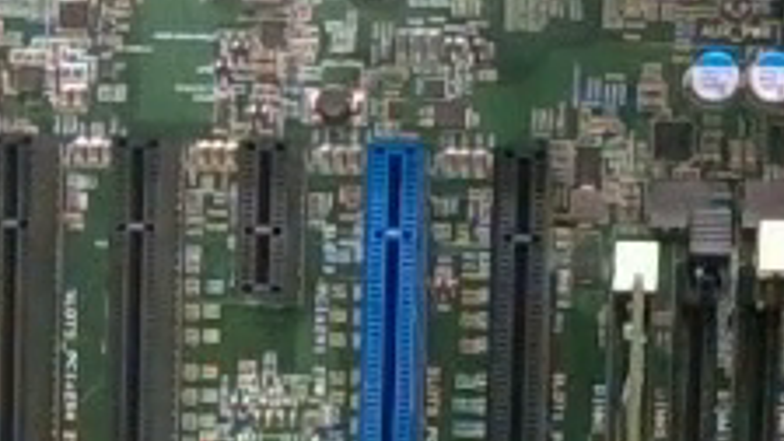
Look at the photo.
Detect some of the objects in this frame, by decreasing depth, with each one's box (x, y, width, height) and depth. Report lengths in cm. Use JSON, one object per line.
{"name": "black PCIe slot", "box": [234, 136, 70, 168], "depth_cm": 21.9}
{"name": "blue capacitor", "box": [686, 49, 56, 59], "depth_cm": 21.8}

